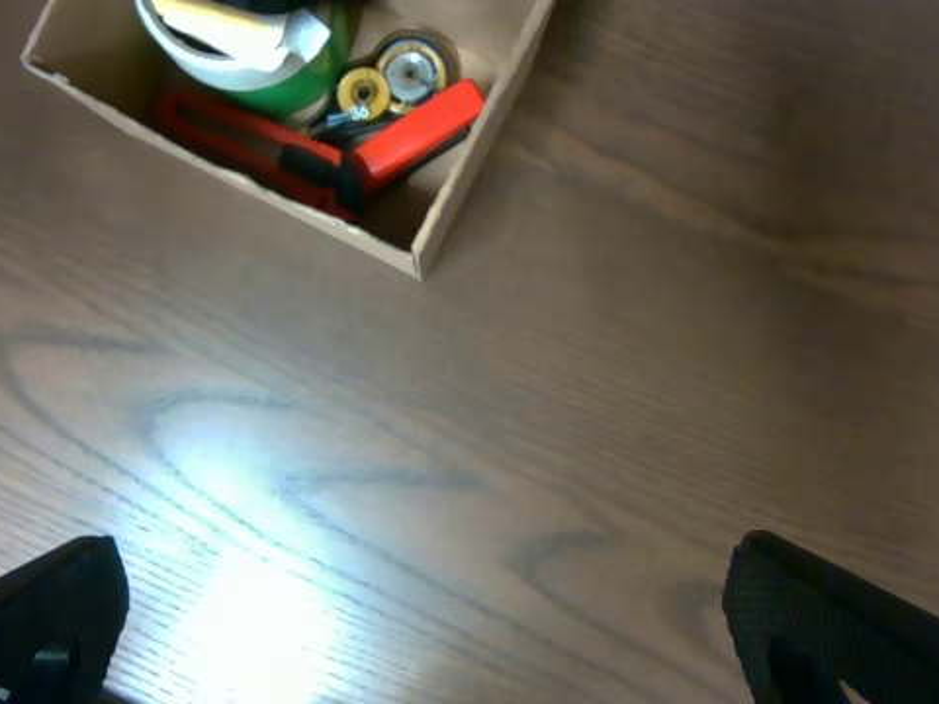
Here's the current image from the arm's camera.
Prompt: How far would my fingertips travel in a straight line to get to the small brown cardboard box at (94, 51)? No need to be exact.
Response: 12 in

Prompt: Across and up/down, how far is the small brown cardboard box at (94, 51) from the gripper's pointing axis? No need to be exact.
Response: 6 in to the left / 3 in up

